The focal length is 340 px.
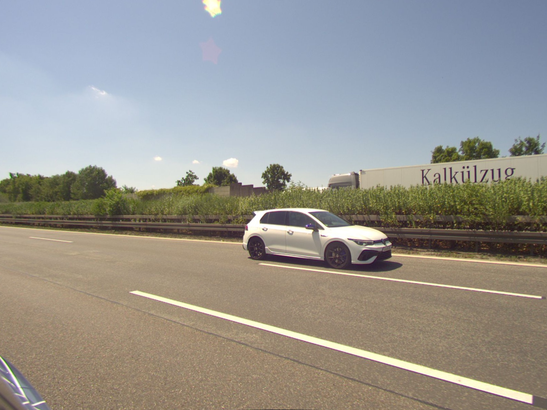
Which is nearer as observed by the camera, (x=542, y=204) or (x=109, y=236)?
(x=542, y=204)

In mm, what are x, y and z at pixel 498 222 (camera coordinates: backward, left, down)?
(-10780, -7224, 533)

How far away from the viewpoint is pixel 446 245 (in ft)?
35.2

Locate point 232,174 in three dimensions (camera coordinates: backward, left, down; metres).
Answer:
(-53.96, 6.37, -4.70)

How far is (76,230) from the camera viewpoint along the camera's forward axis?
25.8m

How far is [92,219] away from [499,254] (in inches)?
1016

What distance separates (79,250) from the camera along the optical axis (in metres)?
12.9

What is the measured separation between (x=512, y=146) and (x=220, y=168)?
37.6 m

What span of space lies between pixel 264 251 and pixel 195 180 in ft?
179

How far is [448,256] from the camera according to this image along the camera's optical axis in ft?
31.0

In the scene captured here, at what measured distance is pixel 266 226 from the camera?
9944mm

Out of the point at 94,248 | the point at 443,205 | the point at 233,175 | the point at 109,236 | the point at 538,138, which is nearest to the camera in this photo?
the point at 443,205

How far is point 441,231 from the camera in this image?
10265mm

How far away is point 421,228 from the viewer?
10.5 m

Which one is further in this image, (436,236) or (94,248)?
(94,248)

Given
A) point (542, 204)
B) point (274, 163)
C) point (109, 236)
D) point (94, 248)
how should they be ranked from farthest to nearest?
point (274, 163), point (109, 236), point (94, 248), point (542, 204)

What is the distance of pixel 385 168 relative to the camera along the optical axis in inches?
910

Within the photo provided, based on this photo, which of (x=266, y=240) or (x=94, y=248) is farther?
(x=94, y=248)

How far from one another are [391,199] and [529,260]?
4139mm

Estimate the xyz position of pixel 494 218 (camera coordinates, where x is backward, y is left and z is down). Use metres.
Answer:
(-9.41, -6.19, 0.36)

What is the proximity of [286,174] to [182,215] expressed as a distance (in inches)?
1215

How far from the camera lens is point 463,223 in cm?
1127

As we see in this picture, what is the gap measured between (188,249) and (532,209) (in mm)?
10731
